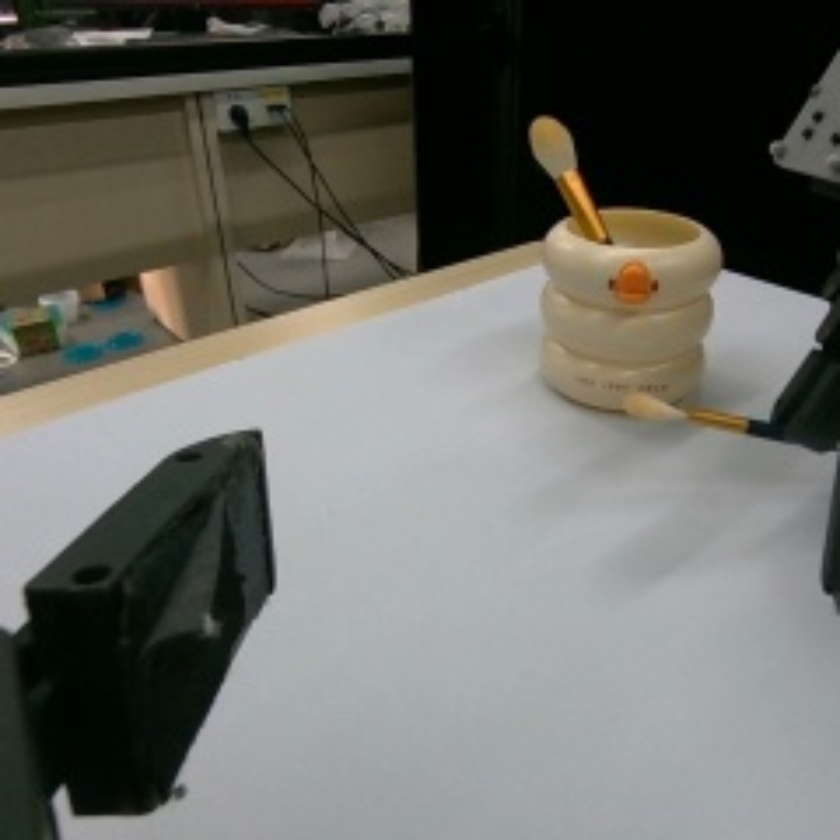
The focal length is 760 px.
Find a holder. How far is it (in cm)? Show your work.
Location: (631, 313)
Edges: (540, 305), (711, 314)
Size in pixels = √((711 - 540)² + (314 - 305)²) = 171 px
Physical size ≈ 9.7 cm
Distance from the camera = focal length × physical size / size in pixels = 760 × 9.7 / 171 = 43.1 cm
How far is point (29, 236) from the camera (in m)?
1.370
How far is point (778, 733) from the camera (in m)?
0.262
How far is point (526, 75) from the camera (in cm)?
125.4
